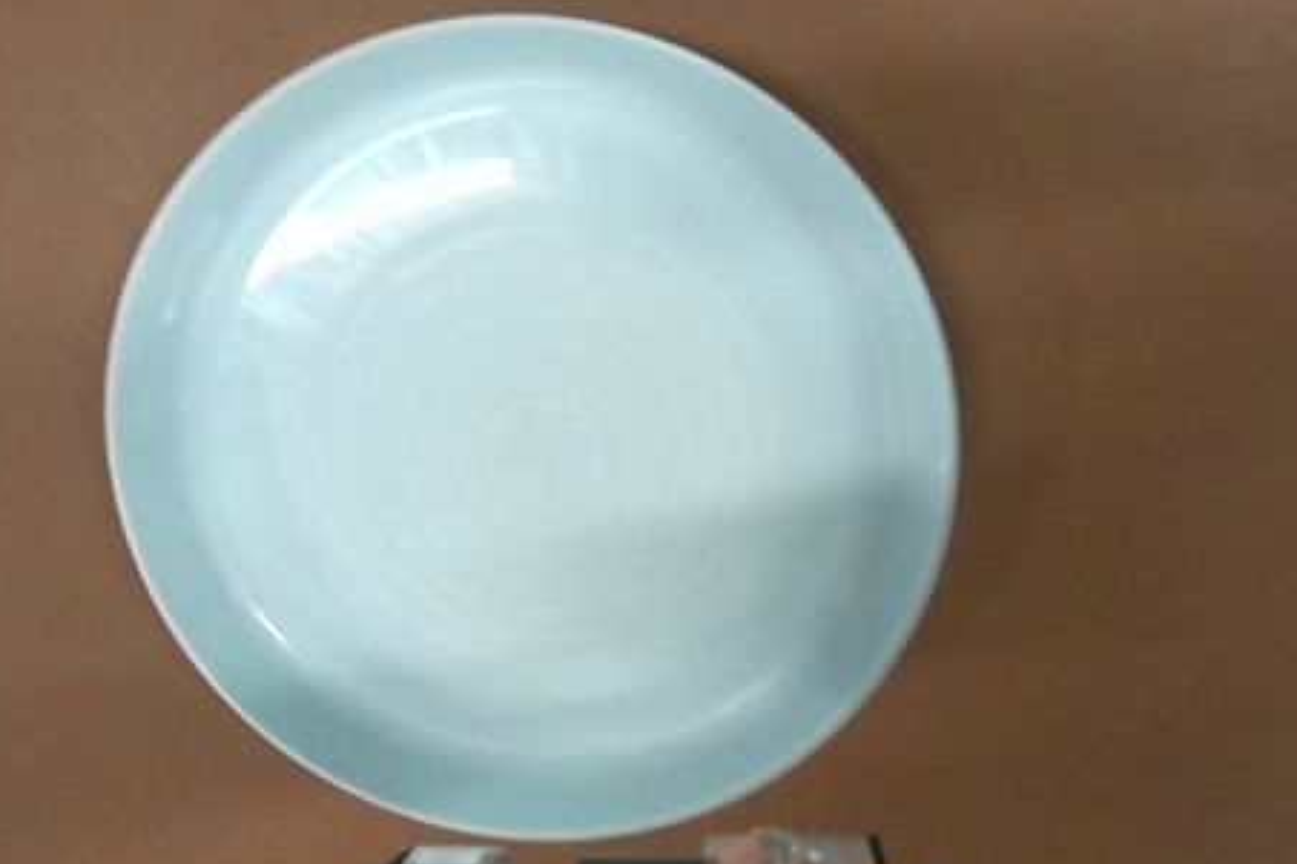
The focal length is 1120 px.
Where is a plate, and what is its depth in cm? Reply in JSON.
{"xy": [532, 394], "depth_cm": 25.3}
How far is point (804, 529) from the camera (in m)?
0.263
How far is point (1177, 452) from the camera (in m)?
0.266
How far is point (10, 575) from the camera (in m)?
0.268
